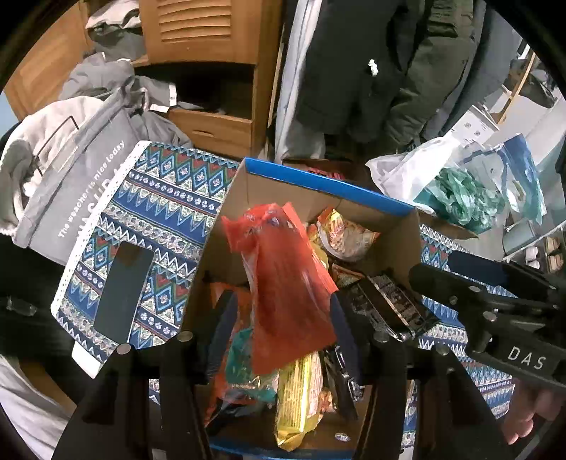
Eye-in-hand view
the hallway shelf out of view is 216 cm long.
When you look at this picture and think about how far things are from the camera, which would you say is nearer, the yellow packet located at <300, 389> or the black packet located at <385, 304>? yellow packet
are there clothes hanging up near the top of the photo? yes, some dark jackets or similar clothes are hanging there.
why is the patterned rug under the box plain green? it isn't plain green, it's a blue and white pattern with some red in it.
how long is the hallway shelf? the hallway shelf is 216 cm long.
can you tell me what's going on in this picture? a black gripper is held over an open cardboard box of colourful packets on a patterned rug, with a dark phone-like slab to the left and clothes hanging behind.
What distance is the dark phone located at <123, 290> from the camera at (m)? 0.261
